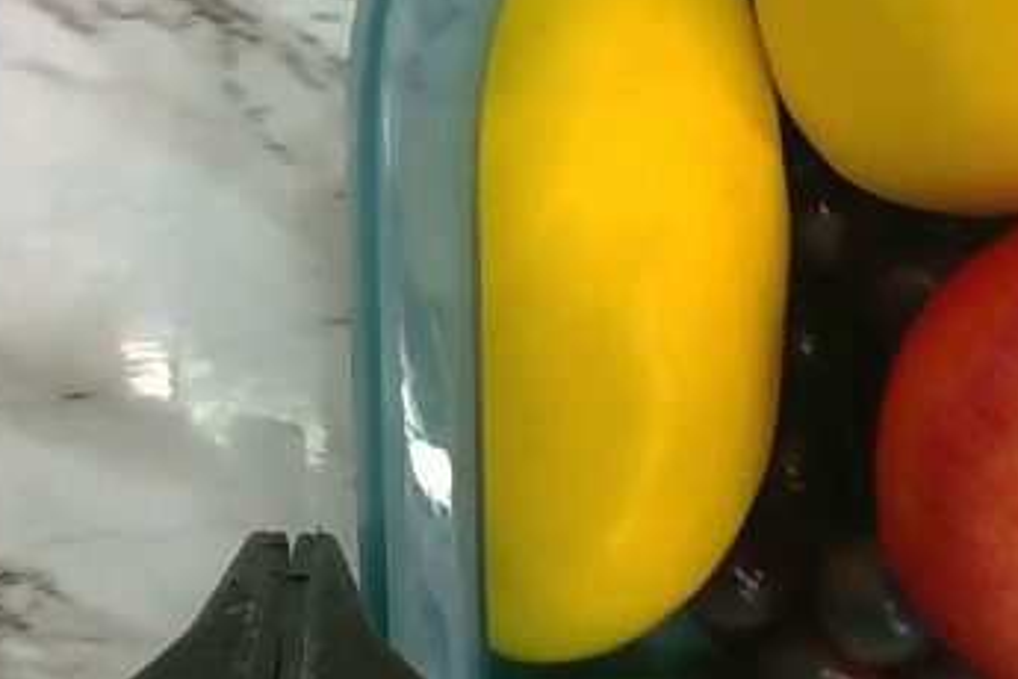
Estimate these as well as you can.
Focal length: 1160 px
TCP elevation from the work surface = 65 mm
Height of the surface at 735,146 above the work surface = 60 mm
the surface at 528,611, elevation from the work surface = 55 mm
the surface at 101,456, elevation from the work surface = 0 mm
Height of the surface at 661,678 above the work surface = 42 mm
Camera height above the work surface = 206 mm
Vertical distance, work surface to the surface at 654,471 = 65 mm
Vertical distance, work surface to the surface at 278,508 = 0 mm
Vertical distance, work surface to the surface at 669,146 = 61 mm
